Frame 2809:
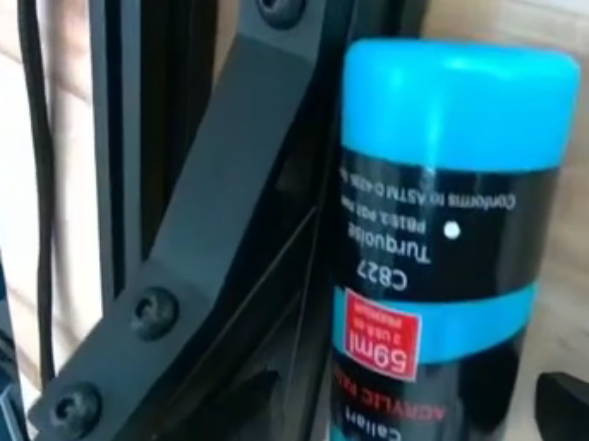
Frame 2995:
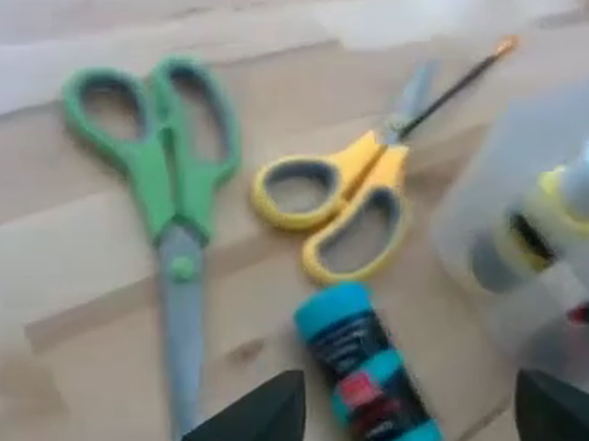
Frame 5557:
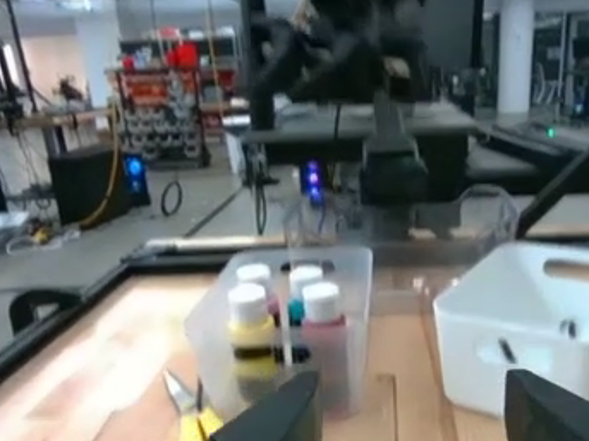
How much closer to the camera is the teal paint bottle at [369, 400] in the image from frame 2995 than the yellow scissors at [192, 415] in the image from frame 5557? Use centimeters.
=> 22.6
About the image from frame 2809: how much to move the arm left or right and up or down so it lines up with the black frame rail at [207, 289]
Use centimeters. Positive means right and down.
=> (-3.6, -2.5)
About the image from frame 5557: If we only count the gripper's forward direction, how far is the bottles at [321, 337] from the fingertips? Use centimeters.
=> 25.9
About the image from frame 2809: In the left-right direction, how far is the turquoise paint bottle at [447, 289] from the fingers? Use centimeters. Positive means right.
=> 0.2
